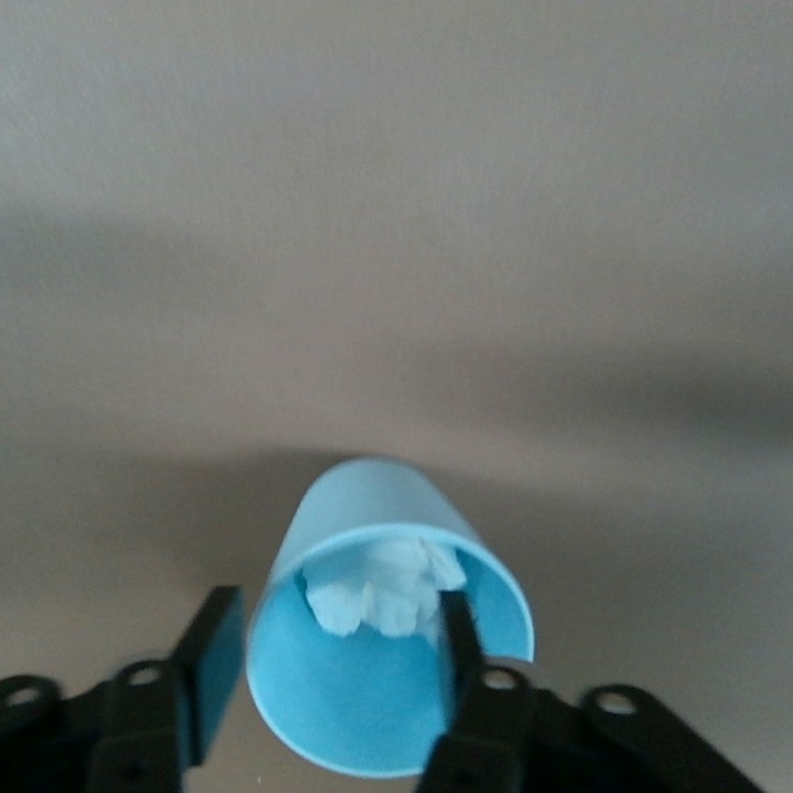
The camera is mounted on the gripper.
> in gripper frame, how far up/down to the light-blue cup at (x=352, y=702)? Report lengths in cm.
down 2.7cm
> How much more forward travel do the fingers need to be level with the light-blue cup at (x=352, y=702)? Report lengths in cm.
2.0cm
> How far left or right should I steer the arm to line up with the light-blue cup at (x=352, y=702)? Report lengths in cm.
right 0.3cm
